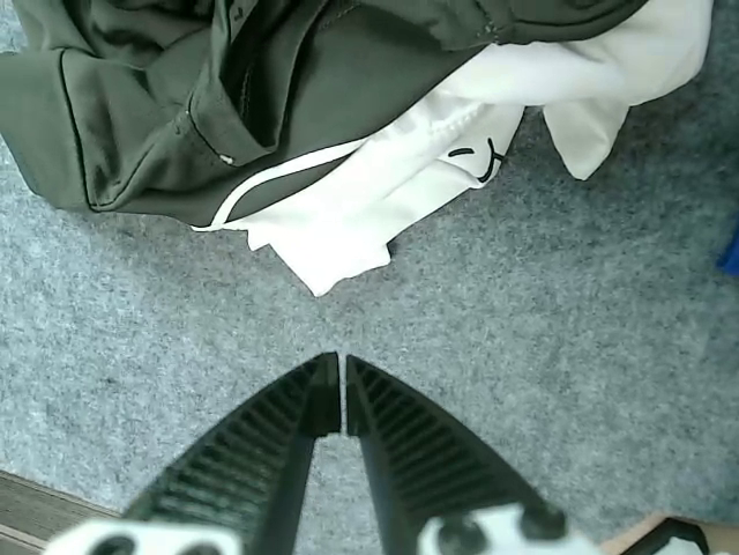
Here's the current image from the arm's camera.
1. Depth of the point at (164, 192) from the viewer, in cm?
20.6cm
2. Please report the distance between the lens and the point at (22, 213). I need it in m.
0.275m
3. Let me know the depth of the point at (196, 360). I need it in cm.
26.7cm
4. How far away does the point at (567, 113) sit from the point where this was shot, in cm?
19.4cm
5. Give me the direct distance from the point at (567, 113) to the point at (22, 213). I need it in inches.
10.6in
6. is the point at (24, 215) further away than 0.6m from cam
no
